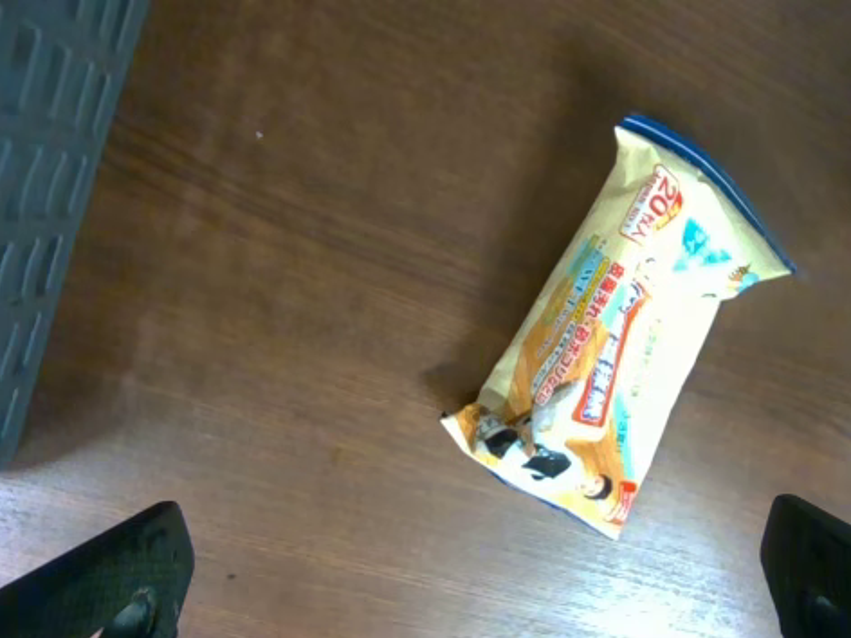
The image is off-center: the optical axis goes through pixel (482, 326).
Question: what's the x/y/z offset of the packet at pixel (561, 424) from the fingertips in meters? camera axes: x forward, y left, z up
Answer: (0.200, -0.041, -0.016)

